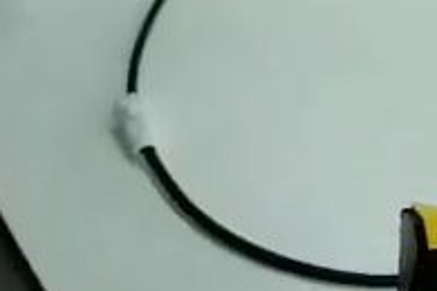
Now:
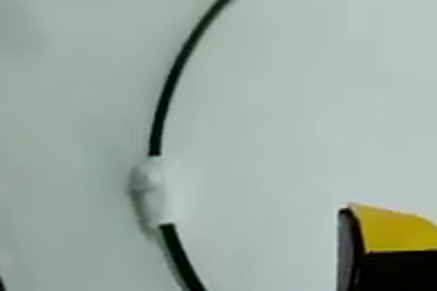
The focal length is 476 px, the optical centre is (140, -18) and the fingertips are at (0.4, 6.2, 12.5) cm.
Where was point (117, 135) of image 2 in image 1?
[97, 82]
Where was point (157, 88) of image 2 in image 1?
[131, 41]
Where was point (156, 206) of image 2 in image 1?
[136, 133]
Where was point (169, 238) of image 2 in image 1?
[150, 158]
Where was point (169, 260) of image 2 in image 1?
[152, 177]
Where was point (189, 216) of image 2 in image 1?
[167, 139]
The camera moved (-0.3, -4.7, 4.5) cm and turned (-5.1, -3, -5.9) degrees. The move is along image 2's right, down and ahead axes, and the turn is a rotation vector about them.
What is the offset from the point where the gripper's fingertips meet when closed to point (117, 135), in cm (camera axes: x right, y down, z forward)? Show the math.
In image 1: (97, 82)
Lens distortion: small
Corrected for the turn = (97, 82) rotated by (5.1, 3, 5.9) degrees = (115, 35)
Parallax in y = 35 - 135 = -100 px
Pixels from centre = 35 - (-18) = 53 px
Depth = (focal length * move down - pixels from centre * move ahead) / parallax = (476 * (-4.7) - 53 * 4.5) / (-100) = (-2237.2 - 238.5) / (-100) = -2475.7 / (-100) = 24.8 cm
Right of the camera ≈ -1.2 cm
Down from the camera ≈ 8.3 cm
Offset = (right, down, depth) - fingertips = (-1.2, 8.3, 24.8) - (0.4, 6.2, 12.5) = (-1.6, 2.1, 12.3) cm
Between the fingers? no
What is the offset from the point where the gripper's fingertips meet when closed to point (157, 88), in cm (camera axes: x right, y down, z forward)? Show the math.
In image 1: (131, 41)
Lens distortion: small
Corrected for the turn = (131, 41) rotated by (5.1, 3, 5.9) degrees = (152, -2)
Parallax in y = -2 - 88 = -90 px
Pixels from centre = -2 - (-18) = 16 px
Depth = (focal length * move down - pixels from centre * move ahead) / parallax = (476 * (-4.7) - 16 * 4.5) / (-90) = (-2237.2 - 72) / (-90) = -2309.2 / (-90) = 25.7 cm
Right of the camera = (x - centre x) * depth / focal length = (157 - 140) * 25.7 / 476 = 0.9 cm
Down from the camera = (y - centre y) * depth / focal length = (88 - (-18)) * 25.7 / 476 = 5.7 cm
Offset = (right, down, depth) - fingertips = (0.9, 5.7, 25.7) - (0.4, 6.2, 12.5) = (0.5, -0.5, 13.2) cm
Between the fingers? no
